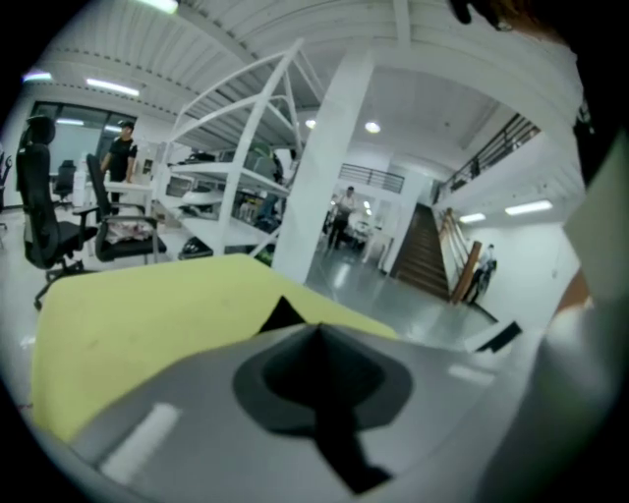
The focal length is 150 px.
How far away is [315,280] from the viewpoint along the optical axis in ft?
4.87

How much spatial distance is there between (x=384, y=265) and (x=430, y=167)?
566.9 centimetres

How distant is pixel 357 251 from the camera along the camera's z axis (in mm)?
4165

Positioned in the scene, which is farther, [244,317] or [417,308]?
[417,308]

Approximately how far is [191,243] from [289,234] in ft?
3.24

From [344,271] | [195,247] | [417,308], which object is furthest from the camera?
[344,271]

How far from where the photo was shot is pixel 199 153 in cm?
115.2

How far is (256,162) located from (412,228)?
265.1 centimetres

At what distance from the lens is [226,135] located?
1068 mm

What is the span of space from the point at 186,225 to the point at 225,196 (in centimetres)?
52.6

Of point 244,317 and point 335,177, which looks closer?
point 244,317

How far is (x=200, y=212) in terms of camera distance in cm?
100.5

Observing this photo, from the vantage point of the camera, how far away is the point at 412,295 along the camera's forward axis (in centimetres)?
201.4

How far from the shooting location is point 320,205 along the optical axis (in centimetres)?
106.3

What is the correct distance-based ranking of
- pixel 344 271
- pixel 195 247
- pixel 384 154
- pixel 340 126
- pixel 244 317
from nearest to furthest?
pixel 244 317 < pixel 340 126 < pixel 195 247 < pixel 344 271 < pixel 384 154

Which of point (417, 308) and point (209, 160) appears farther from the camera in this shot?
point (417, 308)

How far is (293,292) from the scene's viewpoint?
43.1 cm

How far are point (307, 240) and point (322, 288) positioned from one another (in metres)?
0.53

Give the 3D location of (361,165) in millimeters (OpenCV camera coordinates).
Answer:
(1995, -3791, 5816)

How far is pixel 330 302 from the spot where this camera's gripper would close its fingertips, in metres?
0.35

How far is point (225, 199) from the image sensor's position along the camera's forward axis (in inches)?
25.83

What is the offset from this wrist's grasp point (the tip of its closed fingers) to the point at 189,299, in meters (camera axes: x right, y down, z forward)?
(-0.283, 0.050, 0.147)

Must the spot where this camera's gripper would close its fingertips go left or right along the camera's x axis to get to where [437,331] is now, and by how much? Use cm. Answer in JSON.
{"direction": "right", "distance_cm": 125.5}

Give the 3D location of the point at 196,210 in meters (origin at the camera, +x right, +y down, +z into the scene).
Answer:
(-0.960, -0.330, 0.979)

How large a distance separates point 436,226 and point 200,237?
5700 mm

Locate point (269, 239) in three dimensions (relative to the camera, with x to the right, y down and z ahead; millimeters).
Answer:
(-339, -93, 1065)

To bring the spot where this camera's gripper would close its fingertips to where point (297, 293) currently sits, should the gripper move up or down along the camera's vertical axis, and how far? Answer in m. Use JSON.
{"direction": "down", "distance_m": 0.072}
